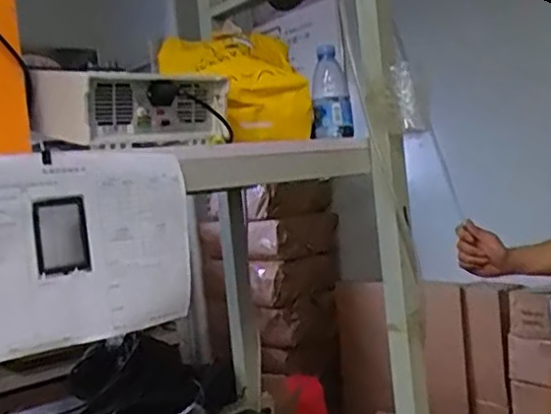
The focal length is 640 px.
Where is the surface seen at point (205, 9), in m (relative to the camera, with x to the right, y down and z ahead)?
(-0.140, -0.393, 1.283)

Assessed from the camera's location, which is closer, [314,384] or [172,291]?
[172,291]

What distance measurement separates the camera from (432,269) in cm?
225.3

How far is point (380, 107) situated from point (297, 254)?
175.0 cm

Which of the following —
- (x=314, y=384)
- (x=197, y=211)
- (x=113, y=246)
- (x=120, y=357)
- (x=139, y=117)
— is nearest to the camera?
(x=113, y=246)

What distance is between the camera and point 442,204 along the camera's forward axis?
2102mm

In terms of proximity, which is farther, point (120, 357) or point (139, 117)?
point (120, 357)

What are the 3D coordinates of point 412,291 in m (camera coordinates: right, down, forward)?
(0.224, 0.137, 1.049)

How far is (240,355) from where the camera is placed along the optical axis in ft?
4.650

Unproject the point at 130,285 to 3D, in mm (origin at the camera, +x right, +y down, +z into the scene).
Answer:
(-169, 91, 751)

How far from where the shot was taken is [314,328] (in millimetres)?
2765

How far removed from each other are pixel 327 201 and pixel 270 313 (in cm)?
52.8

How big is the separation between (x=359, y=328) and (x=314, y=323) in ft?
0.641

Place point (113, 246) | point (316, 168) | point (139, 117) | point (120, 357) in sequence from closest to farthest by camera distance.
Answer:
point (113, 246)
point (139, 117)
point (316, 168)
point (120, 357)

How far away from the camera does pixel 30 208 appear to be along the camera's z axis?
68.5 cm

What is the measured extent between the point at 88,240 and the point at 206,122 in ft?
0.806

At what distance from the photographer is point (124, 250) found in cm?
74.7

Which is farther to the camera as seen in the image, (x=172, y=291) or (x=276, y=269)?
(x=276, y=269)

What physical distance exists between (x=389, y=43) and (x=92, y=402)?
1002 mm

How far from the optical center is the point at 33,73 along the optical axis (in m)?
0.818

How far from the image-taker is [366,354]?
2698 mm

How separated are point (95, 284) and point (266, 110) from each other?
37.3 cm

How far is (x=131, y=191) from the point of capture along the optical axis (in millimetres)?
753
